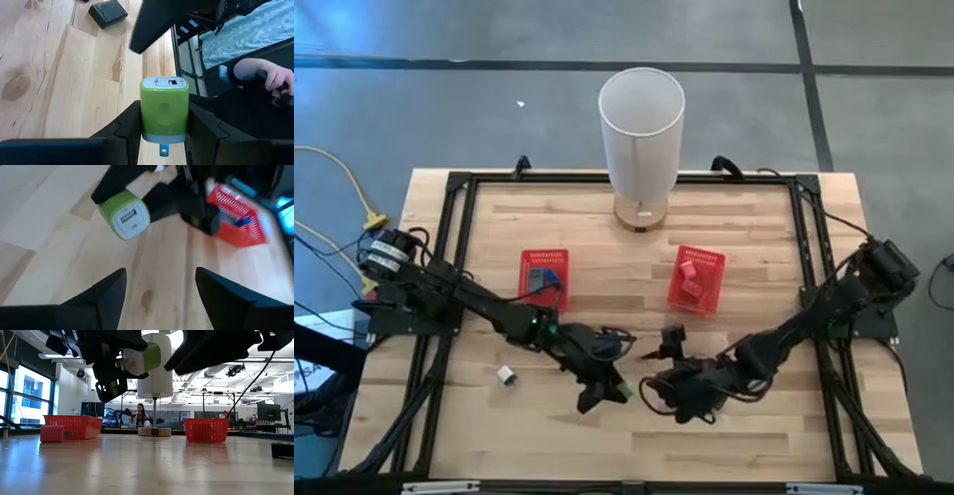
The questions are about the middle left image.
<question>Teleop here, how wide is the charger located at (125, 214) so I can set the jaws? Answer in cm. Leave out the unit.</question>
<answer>2.8</answer>
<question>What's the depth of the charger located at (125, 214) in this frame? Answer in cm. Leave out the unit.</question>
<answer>10.1</answer>
